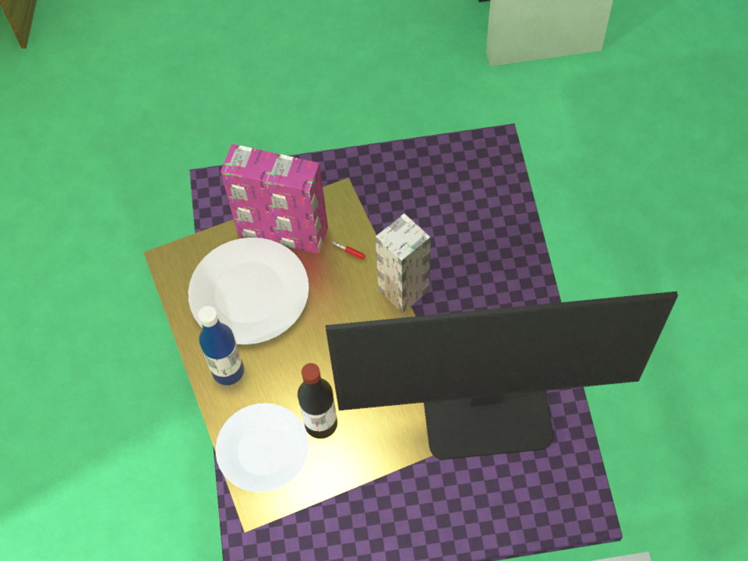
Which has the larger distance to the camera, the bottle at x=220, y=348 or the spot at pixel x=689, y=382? Measured from the camera, the farther of the bottle at x=220, y=348 and the spot at pixel x=689, y=382 is the spot at pixel x=689, y=382.
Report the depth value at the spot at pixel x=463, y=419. The distance from the camera to the spot at pixel x=463, y=419 is 1.96m.
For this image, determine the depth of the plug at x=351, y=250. From where the picture was taken, the plug at x=351, y=250 is about 2.13m away.
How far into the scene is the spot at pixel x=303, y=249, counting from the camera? The estimated depth of the spot at pixel x=303, y=249 from the camera is 2.14m.
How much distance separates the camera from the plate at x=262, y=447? Along the camera's viewing axis, the plate at x=262, y=447 is 1.95m out.
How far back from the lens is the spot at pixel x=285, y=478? The estimated depth of the spot at pixel x=285, y=478 from the camera is 1.91m.
